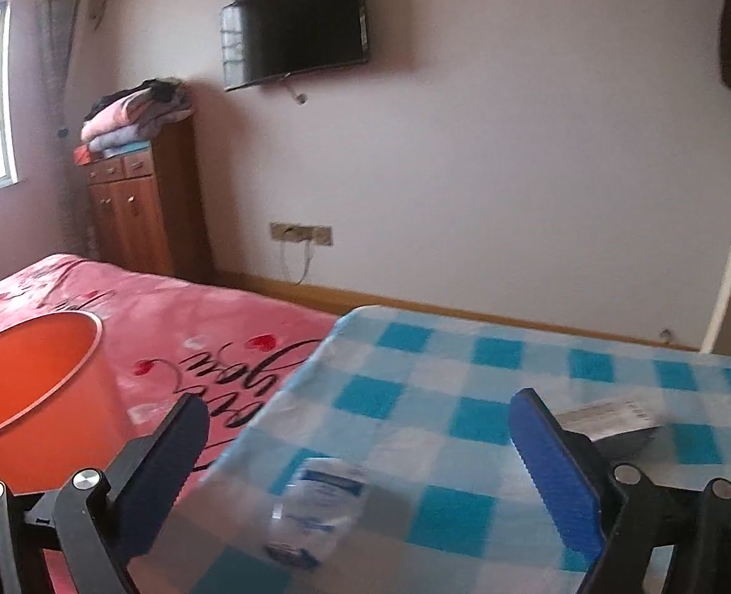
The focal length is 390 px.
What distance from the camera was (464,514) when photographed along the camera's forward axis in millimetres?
247

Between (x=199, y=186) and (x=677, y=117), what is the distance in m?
2.216

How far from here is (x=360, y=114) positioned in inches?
55.31

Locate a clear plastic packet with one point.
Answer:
(319, 502)

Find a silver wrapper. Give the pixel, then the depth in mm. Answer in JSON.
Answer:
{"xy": [612, 414], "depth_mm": 281}

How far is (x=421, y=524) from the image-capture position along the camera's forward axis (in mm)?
245

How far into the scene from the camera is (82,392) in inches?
8.06

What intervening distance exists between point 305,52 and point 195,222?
1109 millimetres

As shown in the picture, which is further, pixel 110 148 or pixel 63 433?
pixel 110 148

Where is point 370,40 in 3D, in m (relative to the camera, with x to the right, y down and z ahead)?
(0.019, -0.974, 1.247)

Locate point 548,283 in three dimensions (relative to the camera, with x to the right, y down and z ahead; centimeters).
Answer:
(69.9, -5.1, 137.0)

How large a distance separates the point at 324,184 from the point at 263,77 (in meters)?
0.548

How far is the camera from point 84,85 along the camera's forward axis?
6.032 ft

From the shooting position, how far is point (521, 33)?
40.07 inches

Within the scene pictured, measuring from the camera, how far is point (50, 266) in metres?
1.171

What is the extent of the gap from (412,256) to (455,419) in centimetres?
127.8

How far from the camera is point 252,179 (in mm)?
1763

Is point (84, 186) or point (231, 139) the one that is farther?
point (84, 186)

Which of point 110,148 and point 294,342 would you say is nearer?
point 294,342
